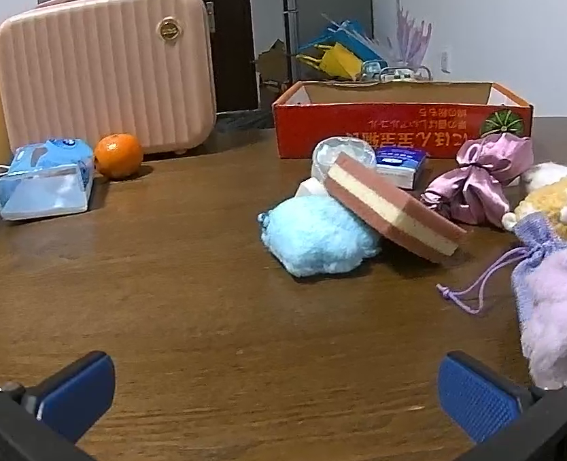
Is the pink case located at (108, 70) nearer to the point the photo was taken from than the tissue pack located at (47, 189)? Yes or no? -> no
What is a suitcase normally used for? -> Carrying belongings when travelling
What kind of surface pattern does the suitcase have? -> It has vertical ridges running down its shell.
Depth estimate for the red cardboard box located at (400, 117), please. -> It's about 60.3 cm away.
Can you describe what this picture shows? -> A robot gripper faces a wooden table holding a mix of items, including a pink suitcase, an orange fruit, a red box, fluffy objects and small pouches.
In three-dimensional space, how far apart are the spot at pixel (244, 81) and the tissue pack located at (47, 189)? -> They're about 464.9 cm apart.
